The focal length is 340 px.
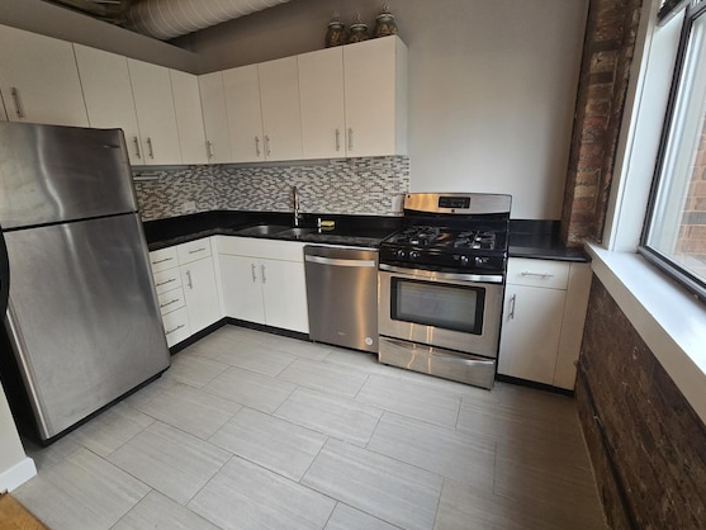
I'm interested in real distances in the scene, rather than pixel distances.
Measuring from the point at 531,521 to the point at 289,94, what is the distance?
2.86 metres

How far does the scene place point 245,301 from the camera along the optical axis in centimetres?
296

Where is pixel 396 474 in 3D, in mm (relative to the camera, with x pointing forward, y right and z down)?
(1645, 197, 984)

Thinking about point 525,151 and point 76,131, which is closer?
point 76,131

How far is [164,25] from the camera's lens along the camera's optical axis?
103 inches

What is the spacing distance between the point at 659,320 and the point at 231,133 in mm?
2971

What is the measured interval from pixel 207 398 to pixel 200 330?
835 mm

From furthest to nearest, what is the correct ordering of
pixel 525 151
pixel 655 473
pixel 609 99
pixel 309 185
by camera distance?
1. pixel 309 185
2. pixel 525 151
3. pixel 609 99
4. pixel 655 473

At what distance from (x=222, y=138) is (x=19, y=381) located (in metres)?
2.18

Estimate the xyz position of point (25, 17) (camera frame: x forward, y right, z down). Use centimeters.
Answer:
(197, -204, -155)

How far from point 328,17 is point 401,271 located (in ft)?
6.78

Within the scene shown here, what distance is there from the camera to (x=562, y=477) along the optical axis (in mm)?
1631

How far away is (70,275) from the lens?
1716mm

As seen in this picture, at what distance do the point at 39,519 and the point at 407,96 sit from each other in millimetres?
3129

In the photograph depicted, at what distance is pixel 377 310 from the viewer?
246cm

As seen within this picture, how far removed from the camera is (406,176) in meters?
2.70

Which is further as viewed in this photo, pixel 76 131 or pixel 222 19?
pixel 222 19

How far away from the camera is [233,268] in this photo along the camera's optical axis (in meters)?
2.91

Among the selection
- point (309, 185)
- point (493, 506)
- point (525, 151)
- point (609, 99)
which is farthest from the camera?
point (309, 185)

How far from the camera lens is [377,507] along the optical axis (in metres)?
1.49

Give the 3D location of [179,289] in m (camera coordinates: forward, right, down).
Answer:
(2.60, -1.36, 0.19)

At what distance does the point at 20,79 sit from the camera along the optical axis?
1.84m
